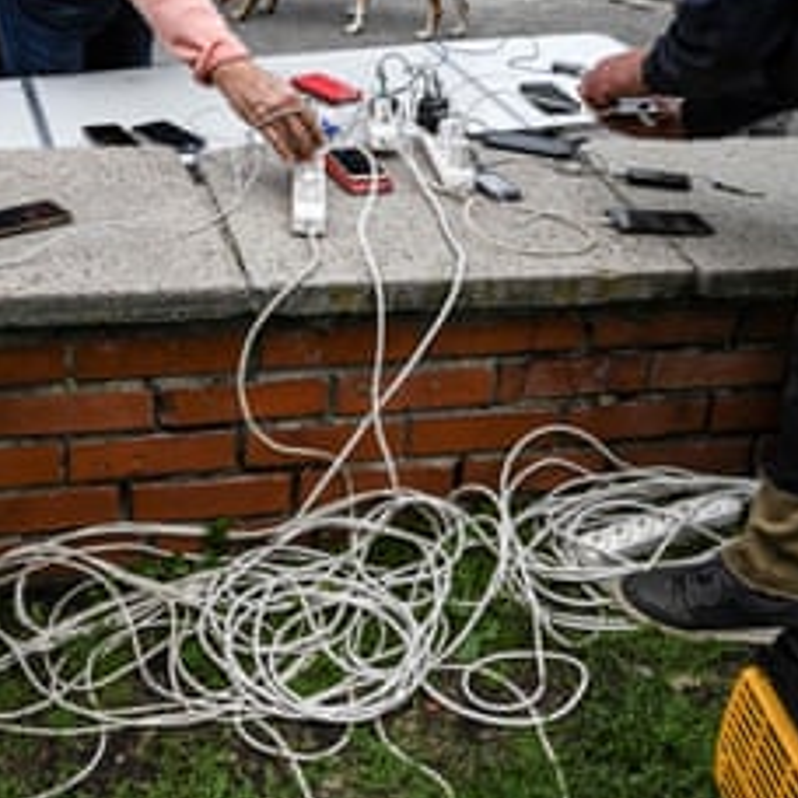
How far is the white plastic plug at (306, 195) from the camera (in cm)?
285.2
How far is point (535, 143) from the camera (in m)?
3.420
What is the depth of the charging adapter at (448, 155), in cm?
316.7
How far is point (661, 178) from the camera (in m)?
3.189
